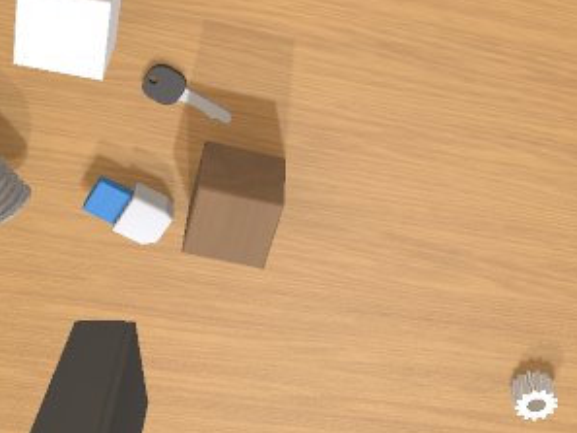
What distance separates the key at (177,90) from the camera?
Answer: Maybe 441 millimeters.
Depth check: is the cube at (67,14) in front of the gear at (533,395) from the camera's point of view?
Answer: yep
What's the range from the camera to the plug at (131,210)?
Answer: The depth is 469 millimeters.
